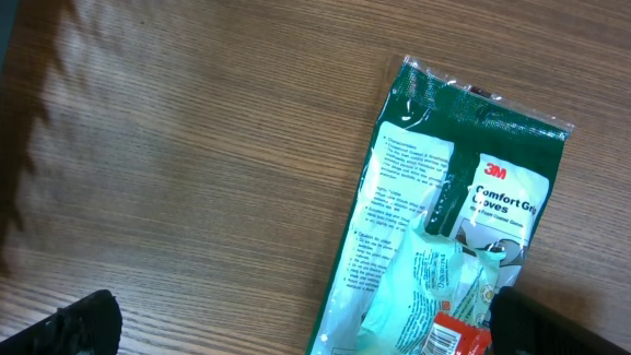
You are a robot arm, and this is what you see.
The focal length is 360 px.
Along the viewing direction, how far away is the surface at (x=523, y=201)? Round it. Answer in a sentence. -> It's roughly 0.25 m from the lens.
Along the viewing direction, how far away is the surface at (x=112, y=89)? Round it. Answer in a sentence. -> It's roughly 0.24 m from the lens.
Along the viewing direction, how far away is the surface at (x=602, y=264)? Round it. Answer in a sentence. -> It's roughly 0.27 m from the lens.
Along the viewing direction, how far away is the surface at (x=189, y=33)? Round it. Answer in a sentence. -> It's roughly 0.24 m from the lens.
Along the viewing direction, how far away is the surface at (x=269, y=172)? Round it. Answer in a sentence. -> It's roughly 0.25 m from the lens.
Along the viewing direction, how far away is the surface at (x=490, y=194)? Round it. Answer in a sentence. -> It's roughly 0.25 m from the lens.
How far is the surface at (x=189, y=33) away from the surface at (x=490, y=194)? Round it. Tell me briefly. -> About 0.23 m.
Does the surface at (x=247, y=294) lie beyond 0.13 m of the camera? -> Yes
